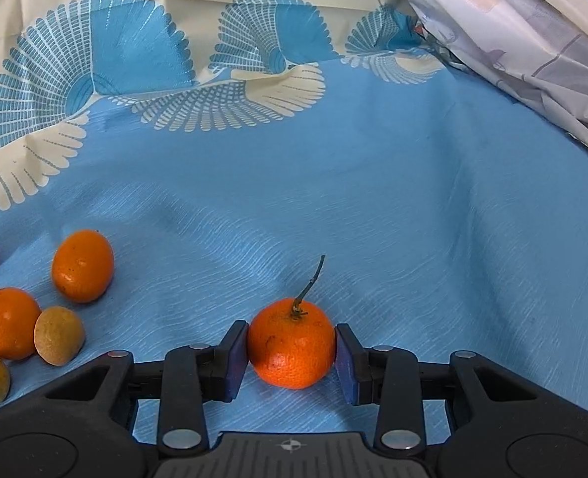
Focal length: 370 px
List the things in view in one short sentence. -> In view are a black gripper, several orange and brownish round fruits, a blue patterned cloth, and some pale crumpled material in the top right corner.
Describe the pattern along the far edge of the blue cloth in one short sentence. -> It has a fan-like or petal-like pattern in cream and blue.
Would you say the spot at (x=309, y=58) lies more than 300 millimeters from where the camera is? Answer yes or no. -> yes
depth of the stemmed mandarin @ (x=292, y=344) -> 119 millimeters
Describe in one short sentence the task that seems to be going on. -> The gripper seems to be picking up or putting down an orange fruit with a stem.
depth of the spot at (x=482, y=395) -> 68 millimeters
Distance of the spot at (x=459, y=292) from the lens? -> 184 millimeters
